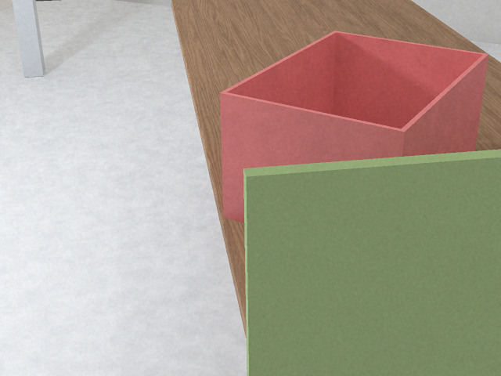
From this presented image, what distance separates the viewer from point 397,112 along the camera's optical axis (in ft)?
4.702

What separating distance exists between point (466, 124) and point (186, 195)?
1654mm

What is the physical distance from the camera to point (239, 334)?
81.65 inches

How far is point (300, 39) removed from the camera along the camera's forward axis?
216.2cm

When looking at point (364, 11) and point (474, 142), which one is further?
point (364, 11)

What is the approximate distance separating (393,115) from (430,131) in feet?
1.114

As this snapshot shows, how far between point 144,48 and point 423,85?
10.869 ft

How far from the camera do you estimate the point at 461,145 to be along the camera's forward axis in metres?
1.289

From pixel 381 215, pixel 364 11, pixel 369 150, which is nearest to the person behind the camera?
pixel 381 215

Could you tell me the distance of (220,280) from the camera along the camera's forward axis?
2.312 meters

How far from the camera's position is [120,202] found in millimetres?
2767

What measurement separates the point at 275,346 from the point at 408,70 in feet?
2.272

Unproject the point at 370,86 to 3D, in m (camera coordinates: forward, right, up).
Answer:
(1.441, 0.233, 0.197)

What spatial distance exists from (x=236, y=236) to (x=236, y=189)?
0.078 metres

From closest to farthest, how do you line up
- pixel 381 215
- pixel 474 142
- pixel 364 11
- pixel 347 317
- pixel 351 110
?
pixel 381 215
pixel 347 317
pixel 474 142
pixel 351 110
pixel 364 11

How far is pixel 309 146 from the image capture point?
1093 millimetres

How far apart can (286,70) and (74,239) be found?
4.783 feet

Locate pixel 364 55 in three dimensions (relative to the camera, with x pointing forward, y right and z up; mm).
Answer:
(1422, 218, 254)

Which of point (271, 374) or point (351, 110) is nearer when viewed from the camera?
point (271, 374)

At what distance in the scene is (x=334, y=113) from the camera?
1.509 m

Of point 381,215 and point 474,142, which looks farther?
point 474,142

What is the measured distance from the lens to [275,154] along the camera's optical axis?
1133mm

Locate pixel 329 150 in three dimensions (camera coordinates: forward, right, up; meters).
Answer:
(1.078, 0.114, 0.055)
